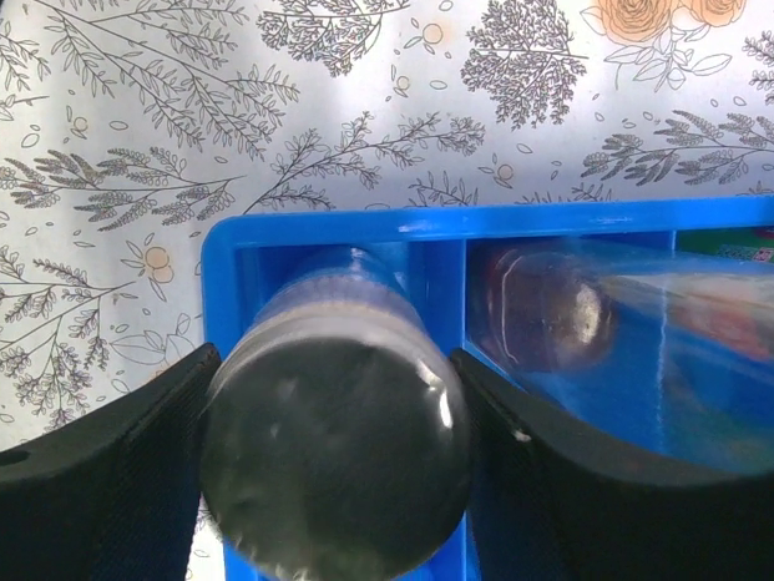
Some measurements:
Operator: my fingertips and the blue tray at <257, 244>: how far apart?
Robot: 4.5 centimetres
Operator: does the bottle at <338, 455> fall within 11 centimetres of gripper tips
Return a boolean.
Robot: True
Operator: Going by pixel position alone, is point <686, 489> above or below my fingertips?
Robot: Below
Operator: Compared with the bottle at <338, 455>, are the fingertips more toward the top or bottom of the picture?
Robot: Top
